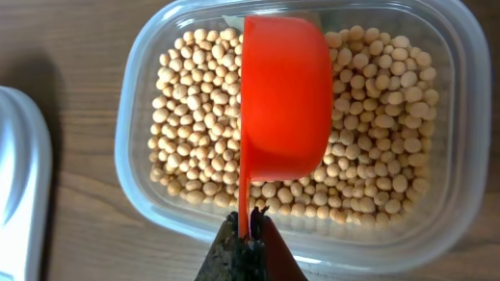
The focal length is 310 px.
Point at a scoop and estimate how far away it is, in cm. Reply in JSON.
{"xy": [286, 77], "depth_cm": 9.4}
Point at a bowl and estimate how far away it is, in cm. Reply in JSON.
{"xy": [398, 4], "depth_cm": 12.8}
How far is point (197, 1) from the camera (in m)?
0.16
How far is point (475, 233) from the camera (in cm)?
16.4
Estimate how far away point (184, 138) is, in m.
0.17
